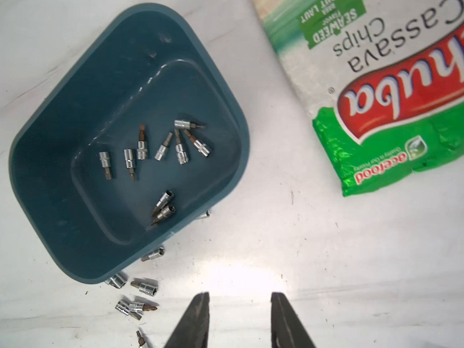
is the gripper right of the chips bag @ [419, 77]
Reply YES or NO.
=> NO
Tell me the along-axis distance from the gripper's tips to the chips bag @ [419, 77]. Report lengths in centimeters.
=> 13.2 cm or so.
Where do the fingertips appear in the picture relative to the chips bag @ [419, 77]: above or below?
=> In the picture, the fingertips are below the chips bag @ [419, 77].
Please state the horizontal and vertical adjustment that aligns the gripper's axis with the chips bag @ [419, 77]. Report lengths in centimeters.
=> It's 14.8 cm right and 8.4 cm up.
